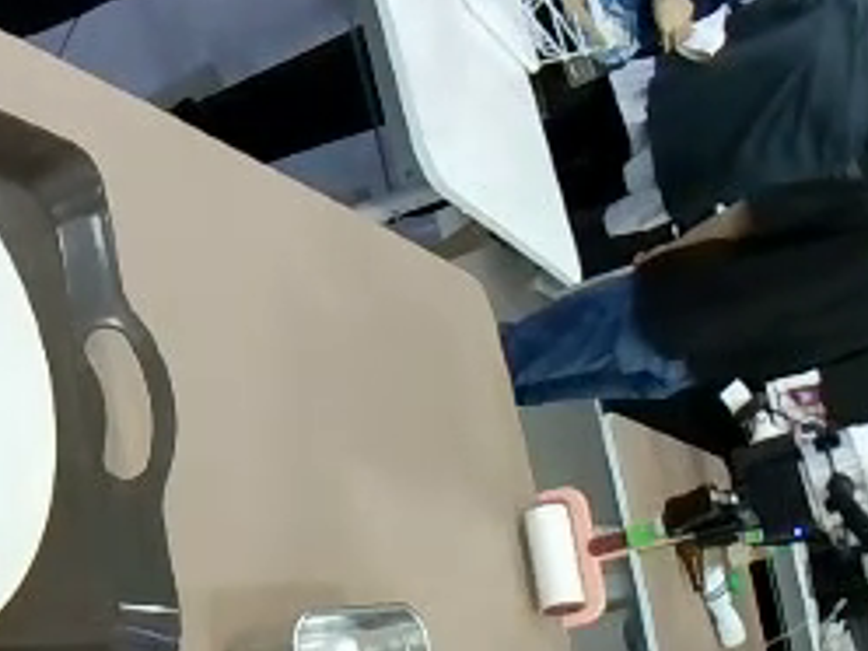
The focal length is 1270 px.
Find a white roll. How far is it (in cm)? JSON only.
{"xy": [551, 540], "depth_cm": 120.8}
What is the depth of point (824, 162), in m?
2.796
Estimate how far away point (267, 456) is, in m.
0.823
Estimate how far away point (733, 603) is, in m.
2.787
